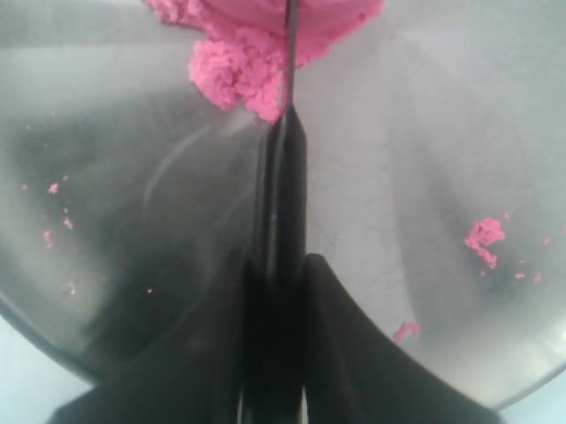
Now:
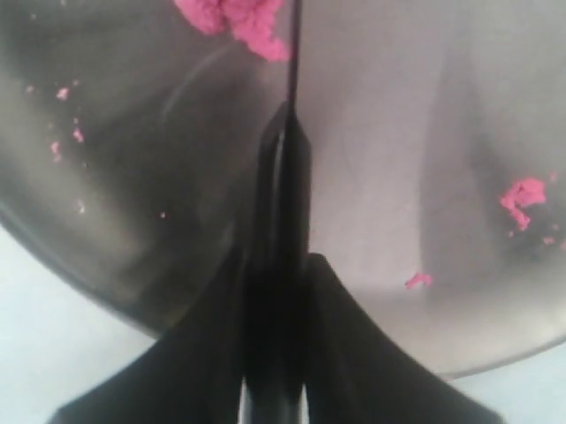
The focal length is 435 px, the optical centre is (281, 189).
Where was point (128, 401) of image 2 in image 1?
on the gripper
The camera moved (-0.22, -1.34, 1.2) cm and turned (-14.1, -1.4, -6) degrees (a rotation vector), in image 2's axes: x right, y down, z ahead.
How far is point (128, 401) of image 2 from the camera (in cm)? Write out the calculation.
In image 1: it moves with the camera, so can't triangulate
Estimated depth ≈ 6.1 cm
